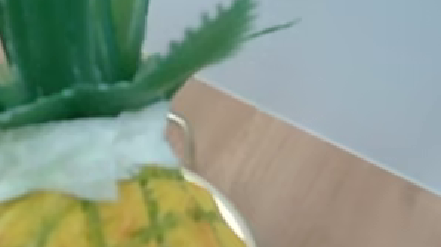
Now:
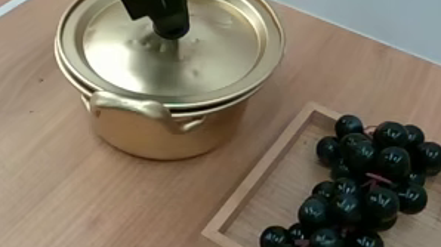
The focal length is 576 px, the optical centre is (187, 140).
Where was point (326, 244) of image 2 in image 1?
out of view
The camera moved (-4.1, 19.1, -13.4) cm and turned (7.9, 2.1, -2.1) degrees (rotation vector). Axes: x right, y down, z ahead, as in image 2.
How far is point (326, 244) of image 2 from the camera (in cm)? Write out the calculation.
Match in image 1: out of view, so can't triangulate
Depth by eye ≈ 34.1 cm
